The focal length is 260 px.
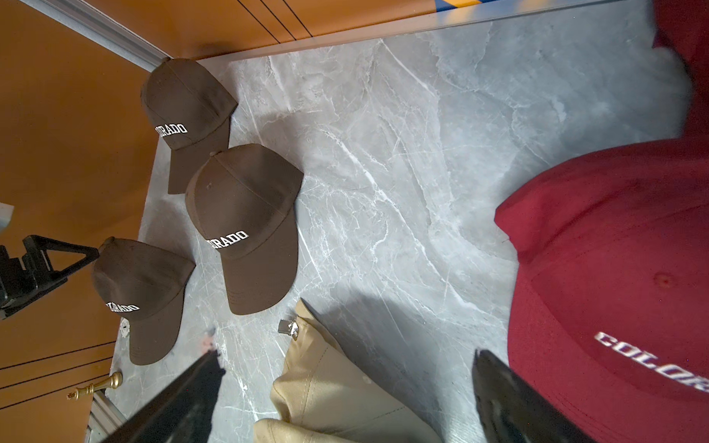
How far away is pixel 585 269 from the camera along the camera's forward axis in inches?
6.81

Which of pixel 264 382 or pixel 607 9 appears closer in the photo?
pixel 607 9

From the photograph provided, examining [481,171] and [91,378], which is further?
[91,378]

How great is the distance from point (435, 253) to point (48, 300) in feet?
2.410

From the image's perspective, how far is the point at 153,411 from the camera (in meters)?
0.066

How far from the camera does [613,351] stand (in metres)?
0.183

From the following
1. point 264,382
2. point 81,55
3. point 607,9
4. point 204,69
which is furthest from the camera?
point 81,55

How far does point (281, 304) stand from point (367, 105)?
0.291m

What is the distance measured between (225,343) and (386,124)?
1.340 feet

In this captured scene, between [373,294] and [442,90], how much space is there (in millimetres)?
245

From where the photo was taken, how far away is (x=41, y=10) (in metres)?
0.426

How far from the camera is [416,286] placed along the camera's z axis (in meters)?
0.301

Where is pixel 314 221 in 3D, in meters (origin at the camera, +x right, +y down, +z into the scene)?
(-0.058, 0.000, 0.369)

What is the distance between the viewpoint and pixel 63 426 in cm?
54.3

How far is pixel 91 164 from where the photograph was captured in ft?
1.671

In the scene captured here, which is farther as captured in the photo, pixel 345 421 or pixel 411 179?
pixel 411 179

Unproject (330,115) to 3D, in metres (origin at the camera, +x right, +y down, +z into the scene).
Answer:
(-0.036, -0.146, 0.377)

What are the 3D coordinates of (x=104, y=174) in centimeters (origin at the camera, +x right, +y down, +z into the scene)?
(-53.3, -9.2, 52.8)

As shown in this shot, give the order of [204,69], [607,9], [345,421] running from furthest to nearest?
[204,69], [607,9], [345,421]

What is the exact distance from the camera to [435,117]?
12.27 inches

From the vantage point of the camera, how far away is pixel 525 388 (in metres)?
0.075

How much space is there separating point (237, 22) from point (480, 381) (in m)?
0.556

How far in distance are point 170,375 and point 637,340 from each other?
638 millimetres
